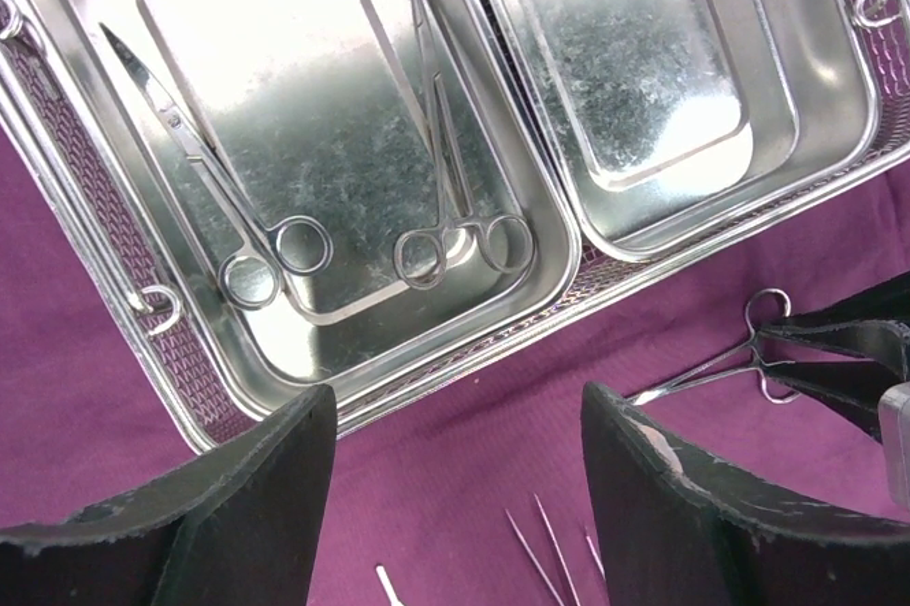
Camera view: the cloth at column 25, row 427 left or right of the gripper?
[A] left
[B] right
[A]
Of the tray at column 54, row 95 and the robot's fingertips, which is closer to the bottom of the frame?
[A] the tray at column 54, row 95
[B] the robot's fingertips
[B]
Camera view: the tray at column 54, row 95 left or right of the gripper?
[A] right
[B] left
[B]
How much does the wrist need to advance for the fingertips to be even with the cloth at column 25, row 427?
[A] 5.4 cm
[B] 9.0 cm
[A]
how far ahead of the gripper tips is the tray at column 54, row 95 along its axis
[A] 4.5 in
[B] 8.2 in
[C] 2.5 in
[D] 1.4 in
[A]
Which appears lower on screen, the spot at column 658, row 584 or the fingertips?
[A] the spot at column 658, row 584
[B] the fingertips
[A]
